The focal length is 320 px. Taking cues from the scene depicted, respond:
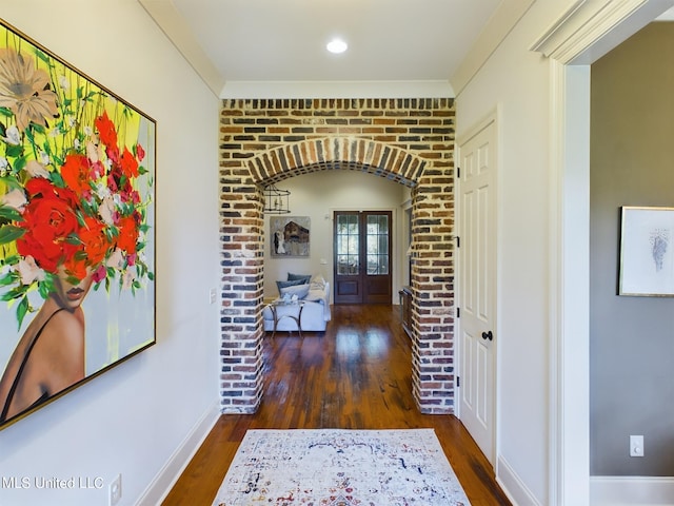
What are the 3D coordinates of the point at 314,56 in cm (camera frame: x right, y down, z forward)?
(-16, -143, 230)

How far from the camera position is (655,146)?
1739mm

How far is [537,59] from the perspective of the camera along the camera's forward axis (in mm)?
1600

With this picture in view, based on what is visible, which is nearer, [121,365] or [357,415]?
[121,365]

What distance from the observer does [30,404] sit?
0.97 meters

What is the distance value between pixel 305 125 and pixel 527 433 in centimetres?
266

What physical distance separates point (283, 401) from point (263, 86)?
283 cm

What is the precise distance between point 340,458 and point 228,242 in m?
1.89

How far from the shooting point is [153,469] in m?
1.75

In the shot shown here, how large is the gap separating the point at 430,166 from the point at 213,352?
243 cm

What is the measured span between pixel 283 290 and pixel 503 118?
4.44 m

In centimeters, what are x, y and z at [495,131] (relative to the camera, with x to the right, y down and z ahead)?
(103, -79, 206)

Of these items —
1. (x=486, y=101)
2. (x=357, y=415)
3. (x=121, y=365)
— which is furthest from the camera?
(x=357, y=415)

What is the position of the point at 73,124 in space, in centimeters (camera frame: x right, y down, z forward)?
(-94, -45, 113)

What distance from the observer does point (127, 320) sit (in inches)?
56.9

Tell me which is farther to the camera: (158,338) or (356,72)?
(356,72)

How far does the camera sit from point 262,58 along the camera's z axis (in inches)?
92.2

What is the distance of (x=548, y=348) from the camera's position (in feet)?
4.99

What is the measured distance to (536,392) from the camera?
162 cm

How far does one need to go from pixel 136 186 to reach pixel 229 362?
1.80 m

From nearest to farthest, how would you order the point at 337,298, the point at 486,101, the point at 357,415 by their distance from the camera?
1. the point at 486,101
2. the point at 357,415
3. the point at 337,298

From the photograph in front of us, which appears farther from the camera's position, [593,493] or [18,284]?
[593,493]

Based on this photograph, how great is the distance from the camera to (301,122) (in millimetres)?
2752
